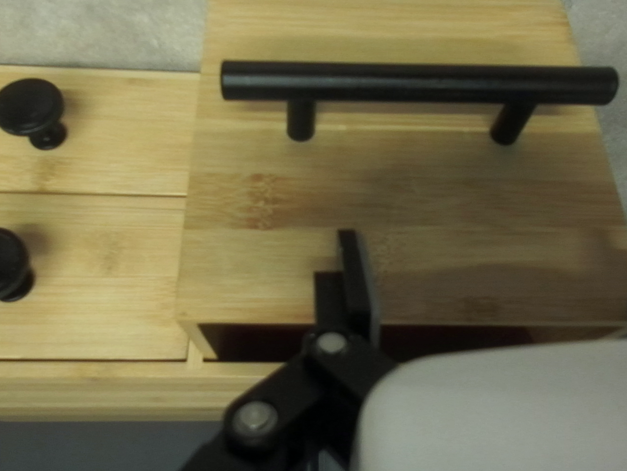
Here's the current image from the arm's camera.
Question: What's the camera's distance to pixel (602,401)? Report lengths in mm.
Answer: 72 millimeters

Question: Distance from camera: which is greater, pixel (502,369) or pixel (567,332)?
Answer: pixel (567,332)

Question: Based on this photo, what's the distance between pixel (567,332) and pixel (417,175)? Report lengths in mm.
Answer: 74 millimeters

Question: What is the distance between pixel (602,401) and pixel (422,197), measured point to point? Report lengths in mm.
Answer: 112 millimeters

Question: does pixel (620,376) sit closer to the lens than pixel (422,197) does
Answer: yes

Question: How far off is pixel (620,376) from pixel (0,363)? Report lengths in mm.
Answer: 210 millimeters

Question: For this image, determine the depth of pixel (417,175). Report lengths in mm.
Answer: 181 millimeters

